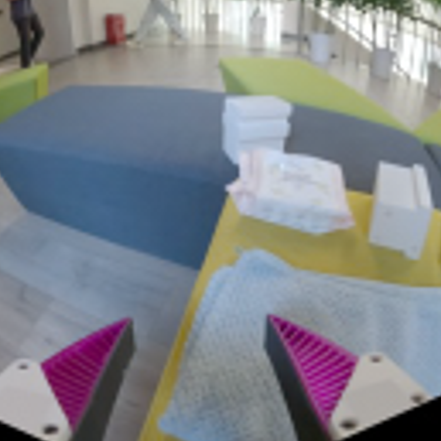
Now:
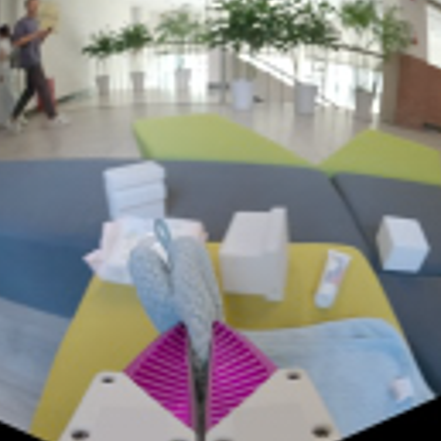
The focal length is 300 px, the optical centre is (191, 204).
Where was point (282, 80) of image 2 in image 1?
[359, 41]
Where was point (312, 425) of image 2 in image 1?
on the gripper
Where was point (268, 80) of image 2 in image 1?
[345, 38]
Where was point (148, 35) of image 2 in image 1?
out of view
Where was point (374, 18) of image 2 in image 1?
out of view
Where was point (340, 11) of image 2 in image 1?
out of view
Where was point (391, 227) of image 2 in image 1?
out of view
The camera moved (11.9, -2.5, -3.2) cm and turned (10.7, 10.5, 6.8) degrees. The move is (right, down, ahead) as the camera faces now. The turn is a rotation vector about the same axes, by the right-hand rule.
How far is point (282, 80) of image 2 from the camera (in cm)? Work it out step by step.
Same point in image 1: (359, 41)
Lens distortion: too large to triangulate
Estimated depth ≈ 463.4 cm
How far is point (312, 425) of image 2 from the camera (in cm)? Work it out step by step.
Same point in image 1: it moves with the camera, so can't triangulate
Estimated depth ≈ 6.2 cm
